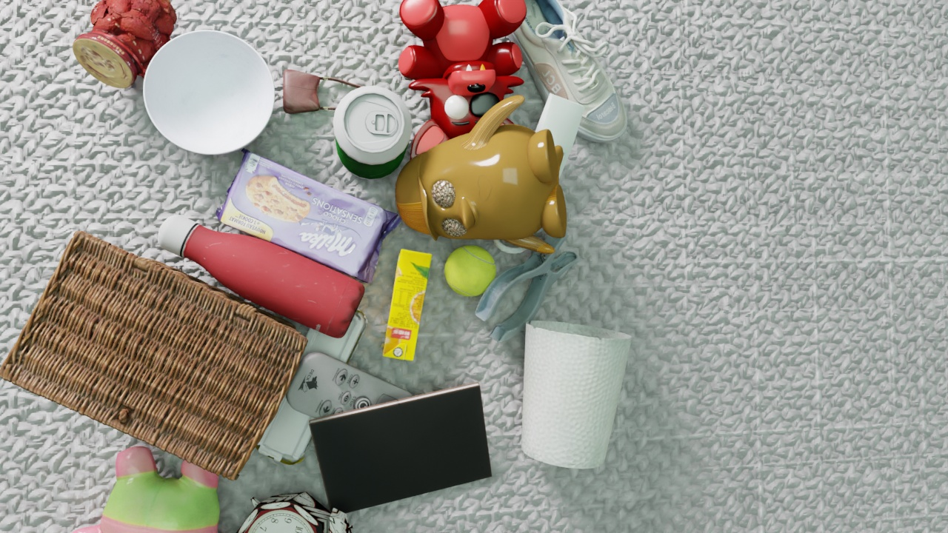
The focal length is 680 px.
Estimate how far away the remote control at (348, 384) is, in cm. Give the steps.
Edges: (306, 354), (404, 397)
True size across the view ≈ 13.2 cm
Size in pixels = √((404 - 306)² + (397 - 354)²) = 107 px
Distance from the camera = focal length · true size / size in pixels = 680 · 13.2 / 107 = 83.9 cm
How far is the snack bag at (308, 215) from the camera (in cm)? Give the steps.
Edges: (230, 185), (380, 248)
True size across the view ≈ 20.1 cm
Size in pixels = √((380 - 230)² + (248 - 185)²) = 163 px
Distance from the camera = focal length · true size / size in pixels = 680 · 20.1 / 163 = 83.9 cm
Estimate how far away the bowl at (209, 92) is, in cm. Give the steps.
Edges: (142, 92), (274, 92)
True size across the view ≈ 15.8 cm
Size in pixels = 274 - 142 = 132 px
Distance from the camera = focal length · true size / size in pixels = 680 · 15.8 / 132 = 81.4 cm
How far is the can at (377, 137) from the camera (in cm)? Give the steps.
Edges: (372, 85), (372, 179)
True size across the view ≈ 11.2 cm
Size in pixels = 179 - 85 = 94 px
Distance from the camera = focal length · true size / size in pixels = 680 · 11.2 / 94 = 81.0 cm
